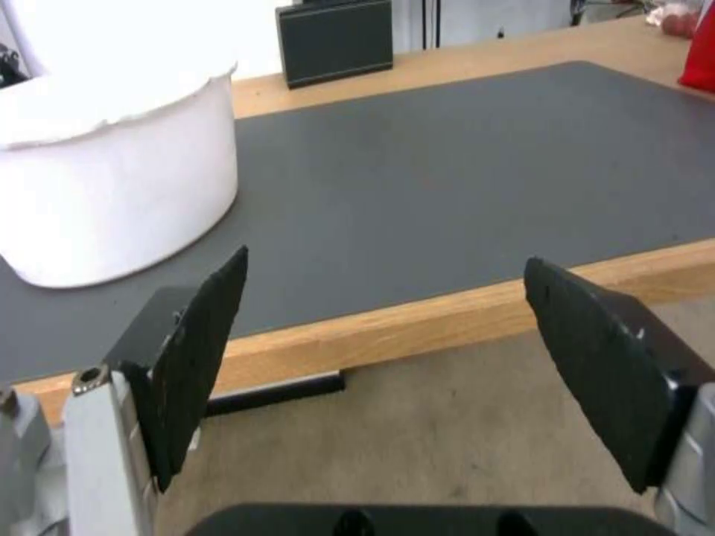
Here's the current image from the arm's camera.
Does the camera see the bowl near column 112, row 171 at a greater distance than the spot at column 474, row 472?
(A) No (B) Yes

A

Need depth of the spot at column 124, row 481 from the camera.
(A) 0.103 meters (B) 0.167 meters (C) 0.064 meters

C

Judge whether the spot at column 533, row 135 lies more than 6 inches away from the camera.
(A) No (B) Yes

B

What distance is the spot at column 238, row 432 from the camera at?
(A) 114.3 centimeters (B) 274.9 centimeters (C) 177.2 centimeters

A

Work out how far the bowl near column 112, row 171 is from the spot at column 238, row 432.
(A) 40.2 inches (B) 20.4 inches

A

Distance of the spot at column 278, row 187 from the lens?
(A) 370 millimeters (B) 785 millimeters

A

